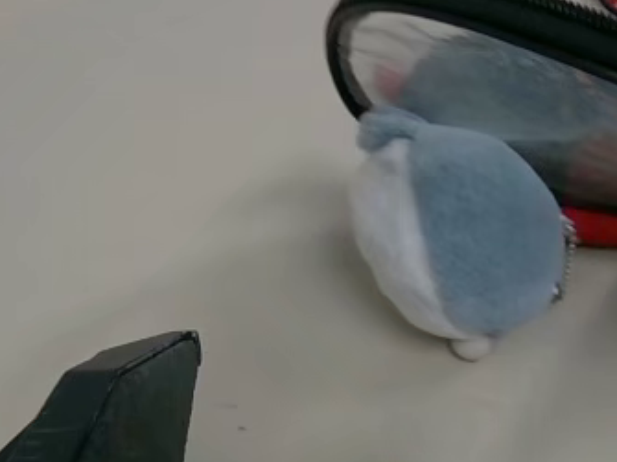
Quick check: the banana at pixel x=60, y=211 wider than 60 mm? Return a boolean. This photo doesn't show any banana.
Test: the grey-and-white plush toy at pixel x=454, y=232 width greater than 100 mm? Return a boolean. False
